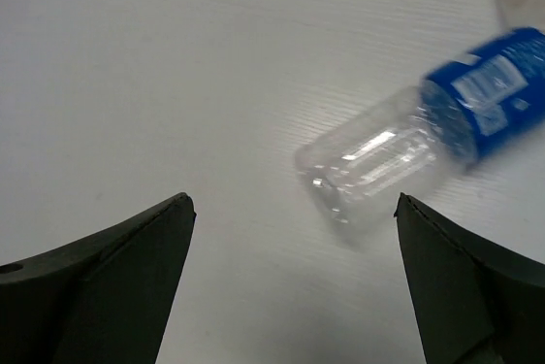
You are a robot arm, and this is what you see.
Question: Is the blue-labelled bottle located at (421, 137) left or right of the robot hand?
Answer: Right.

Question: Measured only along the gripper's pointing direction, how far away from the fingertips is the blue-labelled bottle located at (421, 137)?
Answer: 10.4 centimetres.

